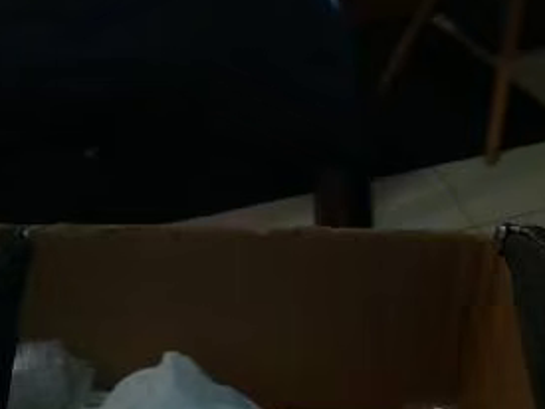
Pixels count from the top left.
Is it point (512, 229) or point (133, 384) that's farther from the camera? Point (133, 384)
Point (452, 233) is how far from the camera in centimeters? About 55.0 cm
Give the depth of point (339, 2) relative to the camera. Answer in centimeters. About 62.7 cm
